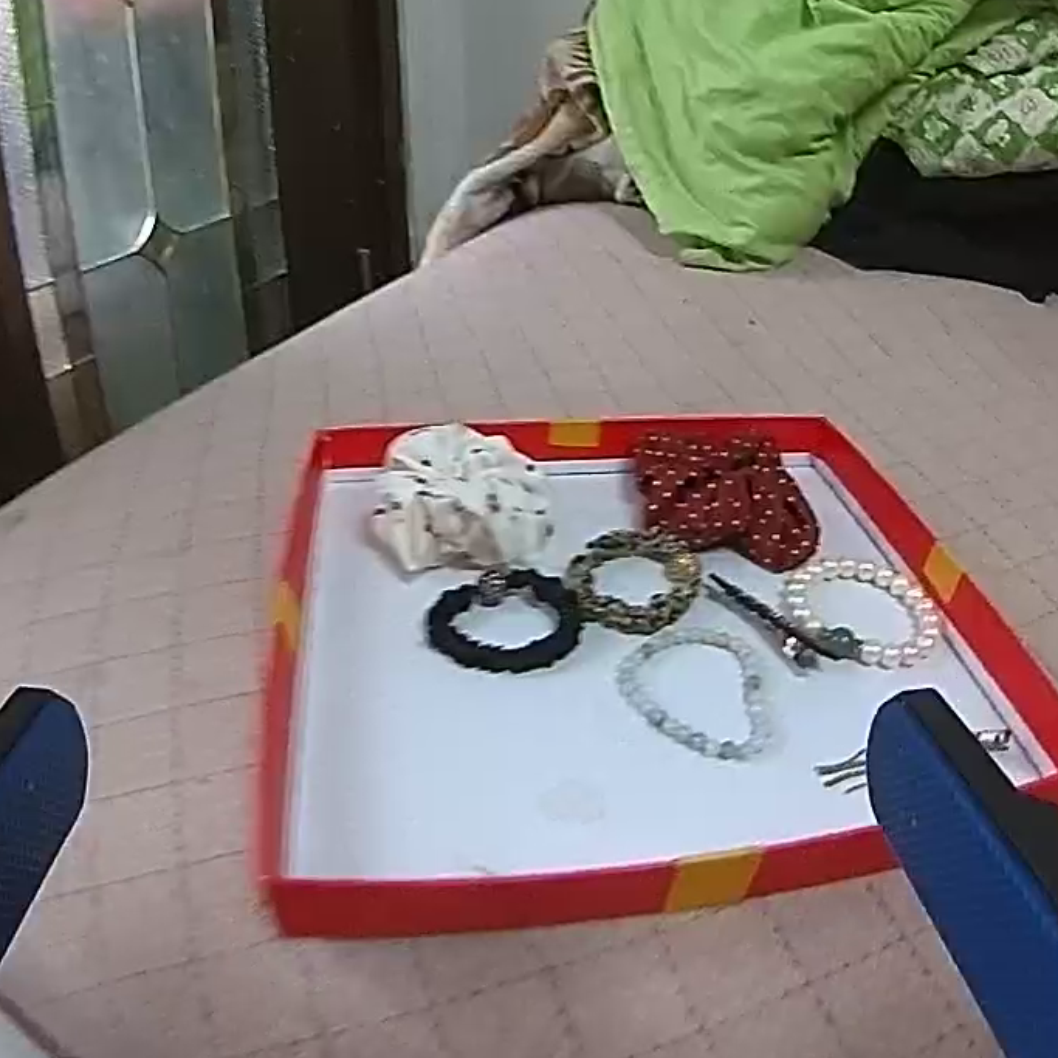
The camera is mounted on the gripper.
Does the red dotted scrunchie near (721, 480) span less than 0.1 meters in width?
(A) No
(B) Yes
B
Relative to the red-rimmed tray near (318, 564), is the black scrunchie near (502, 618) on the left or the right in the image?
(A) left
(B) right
B
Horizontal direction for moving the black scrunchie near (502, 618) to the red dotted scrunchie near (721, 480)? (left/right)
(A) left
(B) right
B
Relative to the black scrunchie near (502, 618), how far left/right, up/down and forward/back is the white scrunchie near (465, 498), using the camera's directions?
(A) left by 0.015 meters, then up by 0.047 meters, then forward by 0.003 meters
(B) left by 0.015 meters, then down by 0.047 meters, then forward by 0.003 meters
A
